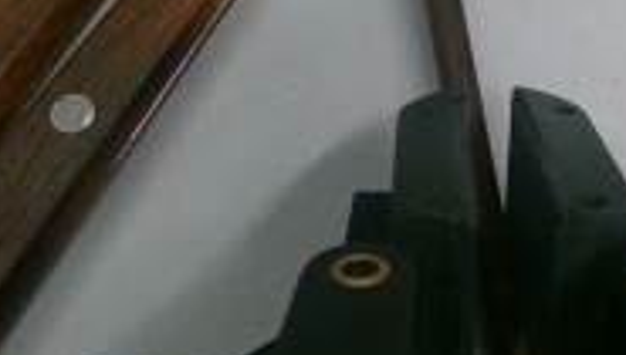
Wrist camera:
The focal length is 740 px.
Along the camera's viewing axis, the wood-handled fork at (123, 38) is 0.112 m out.
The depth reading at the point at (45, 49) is 0.114 m.
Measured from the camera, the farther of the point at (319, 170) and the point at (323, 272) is the point at (319, 170).
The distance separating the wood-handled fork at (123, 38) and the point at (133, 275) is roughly 0.034 m.
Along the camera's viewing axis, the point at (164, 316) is 0.110 m out.
